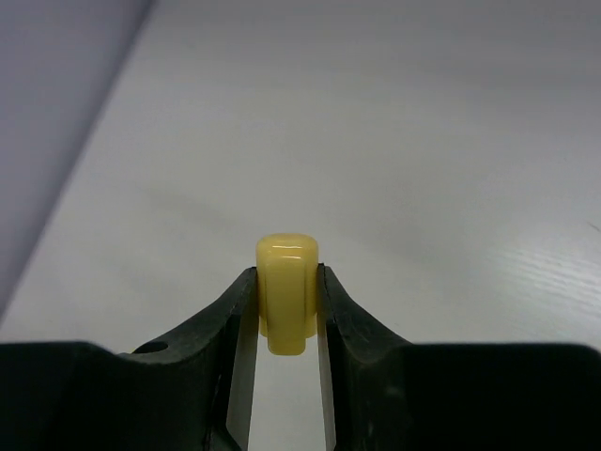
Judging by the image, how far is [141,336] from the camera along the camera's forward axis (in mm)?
425

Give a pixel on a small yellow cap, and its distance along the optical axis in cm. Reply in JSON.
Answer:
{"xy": [285, 283], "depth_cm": 13.6}

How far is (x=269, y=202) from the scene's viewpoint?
39.9cm

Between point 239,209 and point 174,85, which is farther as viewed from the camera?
point 174,85

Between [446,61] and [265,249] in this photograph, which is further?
[446,61]

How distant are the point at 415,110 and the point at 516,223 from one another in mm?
140

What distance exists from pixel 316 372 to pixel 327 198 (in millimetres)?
164

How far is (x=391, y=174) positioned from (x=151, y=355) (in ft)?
1.028

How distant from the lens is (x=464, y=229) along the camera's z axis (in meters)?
0.310

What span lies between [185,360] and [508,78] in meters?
0.368

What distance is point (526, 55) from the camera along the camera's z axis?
32.5 centimetres

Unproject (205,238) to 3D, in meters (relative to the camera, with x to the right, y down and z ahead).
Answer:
(-0.111, 0.011, 0.423)

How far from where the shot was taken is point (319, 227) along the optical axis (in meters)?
0.366

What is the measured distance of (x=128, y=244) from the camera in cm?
47.4

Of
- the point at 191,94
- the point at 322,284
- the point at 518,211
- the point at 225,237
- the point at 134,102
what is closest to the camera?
the point at 322,284

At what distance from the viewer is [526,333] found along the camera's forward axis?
27.3cm

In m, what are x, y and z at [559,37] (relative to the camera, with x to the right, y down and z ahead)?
(0.222, -0.165, 0.317)

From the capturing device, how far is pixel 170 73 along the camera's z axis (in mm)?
528
